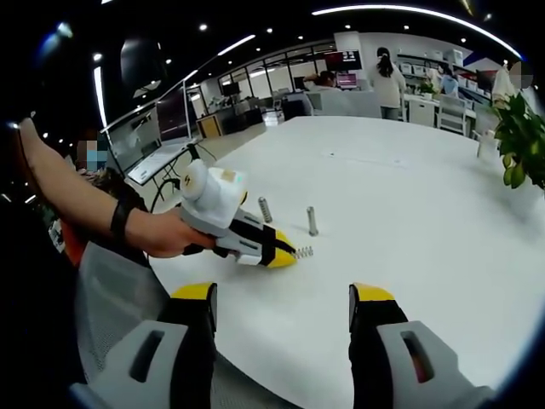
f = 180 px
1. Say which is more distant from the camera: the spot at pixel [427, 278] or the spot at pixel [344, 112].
The spot at pixel [344, 112].
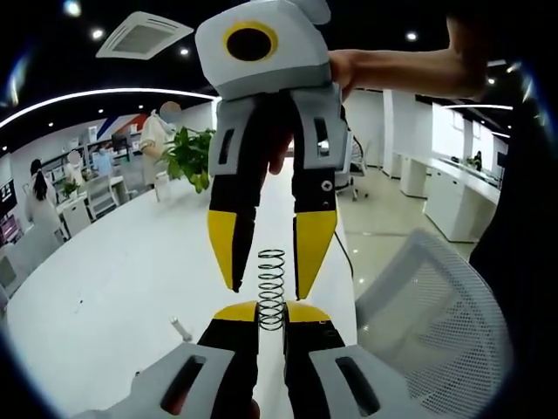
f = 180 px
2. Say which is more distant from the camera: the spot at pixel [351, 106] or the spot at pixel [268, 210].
The spot at pixel [351, 106].
